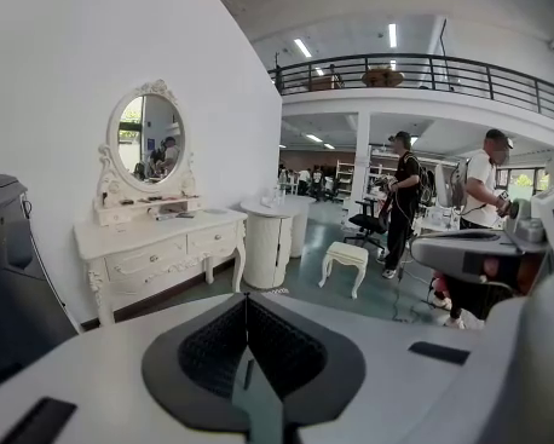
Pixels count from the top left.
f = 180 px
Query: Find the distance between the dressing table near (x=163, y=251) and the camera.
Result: 74.3 cm
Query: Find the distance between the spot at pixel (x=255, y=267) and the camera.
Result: 159.2 cm
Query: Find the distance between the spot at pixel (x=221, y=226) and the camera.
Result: 104.8 cm
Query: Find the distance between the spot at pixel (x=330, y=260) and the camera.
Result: 178.2 cm
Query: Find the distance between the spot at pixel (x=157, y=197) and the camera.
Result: 98.9 cm
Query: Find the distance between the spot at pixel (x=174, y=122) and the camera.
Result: 100.0 cm
